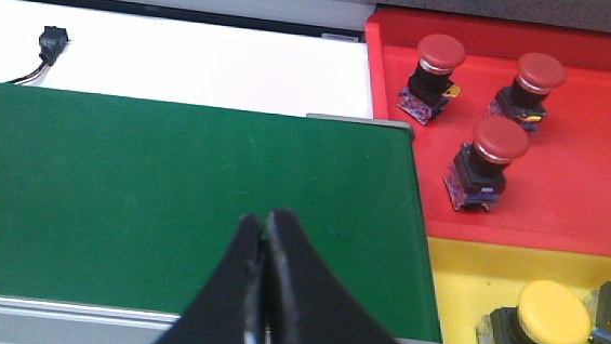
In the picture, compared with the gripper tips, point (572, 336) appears lower.
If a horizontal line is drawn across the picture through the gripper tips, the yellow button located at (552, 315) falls below it.
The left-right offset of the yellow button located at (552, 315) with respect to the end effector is 15.3 centimetres to the right.
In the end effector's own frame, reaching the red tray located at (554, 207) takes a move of 22.8 centimetres to the right, 15.3 centimetres down and 27.7 centimetres forward.
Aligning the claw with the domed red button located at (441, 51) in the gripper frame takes 13.9 centimetres to the right and 3.6 centimetres down.
